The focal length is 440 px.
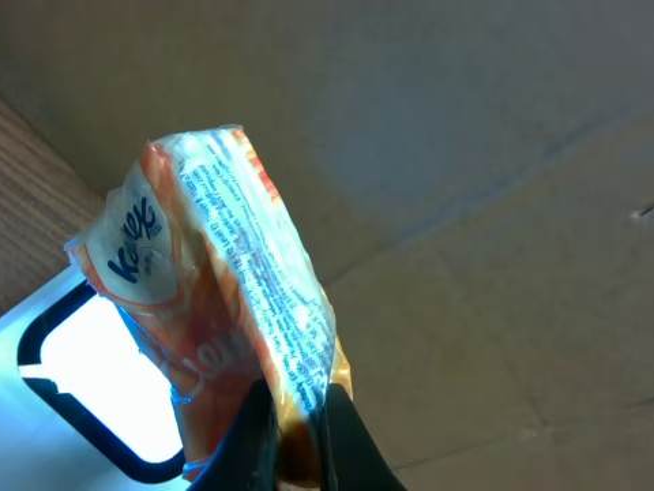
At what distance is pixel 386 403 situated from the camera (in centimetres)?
28.1

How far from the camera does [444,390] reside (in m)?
0.259

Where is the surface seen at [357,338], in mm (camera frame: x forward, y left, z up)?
(263, -18, -55)

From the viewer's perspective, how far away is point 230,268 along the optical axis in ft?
0.278

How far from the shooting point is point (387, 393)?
0.907ft

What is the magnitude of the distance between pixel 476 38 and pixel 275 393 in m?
0.150

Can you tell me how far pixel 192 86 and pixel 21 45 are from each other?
0.114m

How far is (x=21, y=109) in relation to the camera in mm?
253

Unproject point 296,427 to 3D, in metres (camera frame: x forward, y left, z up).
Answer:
(0.082, 0.006, -0.034)

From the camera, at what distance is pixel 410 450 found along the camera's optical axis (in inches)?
11.61

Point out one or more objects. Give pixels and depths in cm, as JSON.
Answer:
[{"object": "Kleenex pack", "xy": [226, 273], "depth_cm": 8.5}, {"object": "scanner", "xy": [29, 368], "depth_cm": 13.5}]

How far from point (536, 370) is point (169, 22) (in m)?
0.251

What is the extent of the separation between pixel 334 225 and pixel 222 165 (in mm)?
140

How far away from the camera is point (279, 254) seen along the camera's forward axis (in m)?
0.093

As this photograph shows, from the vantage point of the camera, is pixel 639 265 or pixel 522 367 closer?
pixel 639 265

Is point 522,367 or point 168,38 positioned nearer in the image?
point 168,38

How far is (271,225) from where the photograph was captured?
3.70 inches
